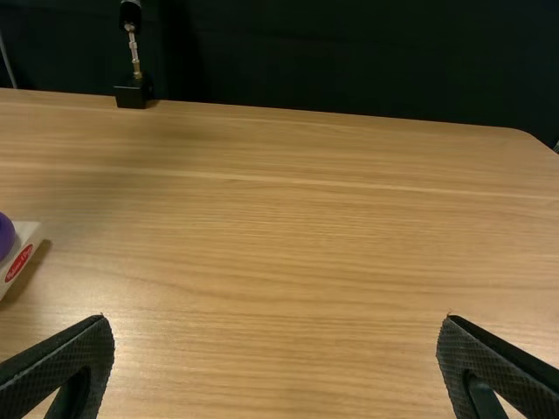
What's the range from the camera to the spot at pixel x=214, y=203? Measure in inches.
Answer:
14.6
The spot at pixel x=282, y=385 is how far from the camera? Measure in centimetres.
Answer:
22.2
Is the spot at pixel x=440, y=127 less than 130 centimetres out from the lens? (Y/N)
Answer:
Y
